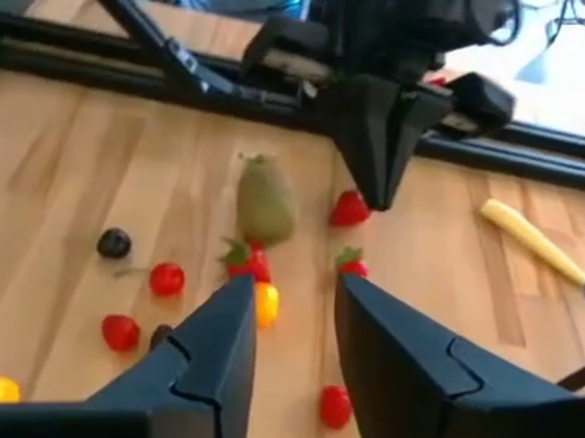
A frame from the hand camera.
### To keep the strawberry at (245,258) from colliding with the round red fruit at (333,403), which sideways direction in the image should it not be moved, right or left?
Right.

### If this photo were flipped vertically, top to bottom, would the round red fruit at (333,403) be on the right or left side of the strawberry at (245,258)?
Right.

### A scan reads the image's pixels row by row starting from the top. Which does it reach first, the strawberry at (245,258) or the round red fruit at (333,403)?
The strawberry.

